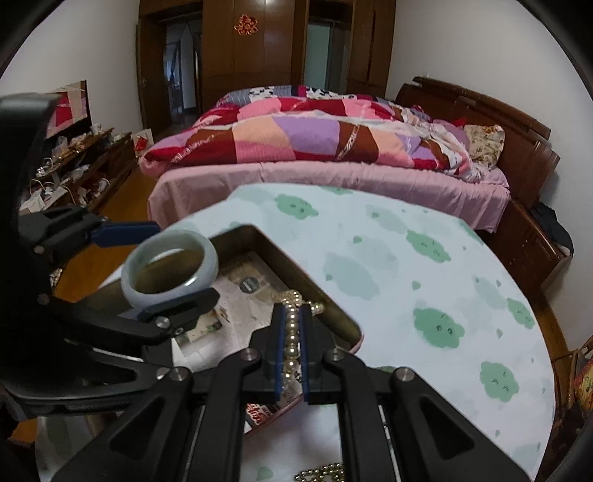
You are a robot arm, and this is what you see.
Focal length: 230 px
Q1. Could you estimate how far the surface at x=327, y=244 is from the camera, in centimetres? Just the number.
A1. 26.2

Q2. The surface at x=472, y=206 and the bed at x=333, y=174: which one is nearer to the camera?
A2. bed at x=333, y=174

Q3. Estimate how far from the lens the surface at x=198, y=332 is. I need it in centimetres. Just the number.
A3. 17.4

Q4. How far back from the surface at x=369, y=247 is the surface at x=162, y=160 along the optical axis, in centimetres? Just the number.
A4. 44.6

